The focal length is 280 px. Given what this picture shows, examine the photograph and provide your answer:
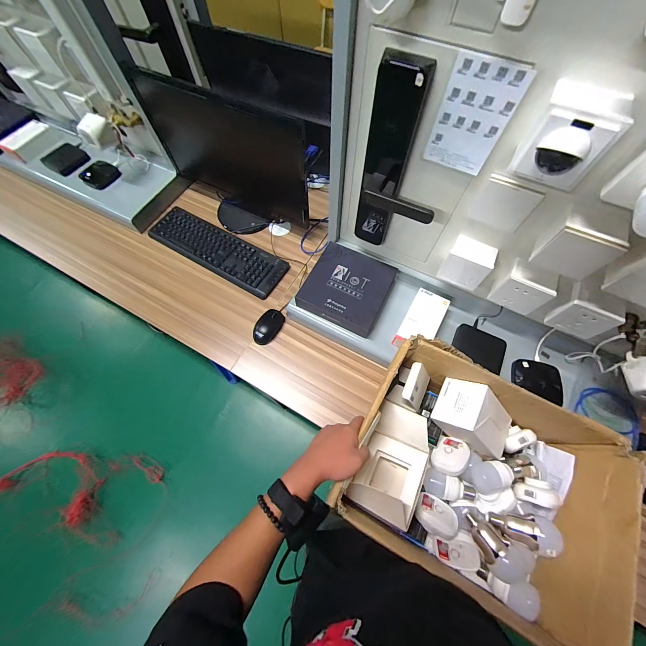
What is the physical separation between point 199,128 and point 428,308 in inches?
34.55

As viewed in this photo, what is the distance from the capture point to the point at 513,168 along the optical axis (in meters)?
0.383

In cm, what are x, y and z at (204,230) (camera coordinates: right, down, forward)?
(-39.3, -30.4, 91.4)

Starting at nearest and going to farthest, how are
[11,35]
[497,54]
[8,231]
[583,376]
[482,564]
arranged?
[497,54]
[482,564]
[583,376]
[11,35]
[8,231]

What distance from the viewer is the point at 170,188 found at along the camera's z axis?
98.0 centimetres

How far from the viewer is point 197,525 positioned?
136.1 cm

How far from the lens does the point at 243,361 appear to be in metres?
0.740

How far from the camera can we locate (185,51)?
895 millimetres

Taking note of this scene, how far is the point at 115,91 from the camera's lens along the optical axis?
78.0 cm

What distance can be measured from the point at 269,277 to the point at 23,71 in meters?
1.072

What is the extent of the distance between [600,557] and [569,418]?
0.658 feet

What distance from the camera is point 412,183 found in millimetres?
548

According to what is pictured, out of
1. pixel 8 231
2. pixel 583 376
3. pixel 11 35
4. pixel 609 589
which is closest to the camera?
pixel 609 589

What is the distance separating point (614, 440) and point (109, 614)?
6.023ft

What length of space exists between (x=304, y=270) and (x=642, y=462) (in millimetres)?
795

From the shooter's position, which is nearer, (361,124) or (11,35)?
(361,124)

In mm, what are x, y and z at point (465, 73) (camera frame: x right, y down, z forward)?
(195, -341, 378)

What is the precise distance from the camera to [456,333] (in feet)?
2.274

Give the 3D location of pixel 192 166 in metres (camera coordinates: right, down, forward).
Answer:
(-0.448, -0.536, 0.948)

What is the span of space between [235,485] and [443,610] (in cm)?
142.3

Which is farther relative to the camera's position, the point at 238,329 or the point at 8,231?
the point at 8,231

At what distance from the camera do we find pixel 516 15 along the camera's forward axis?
1.012 ft
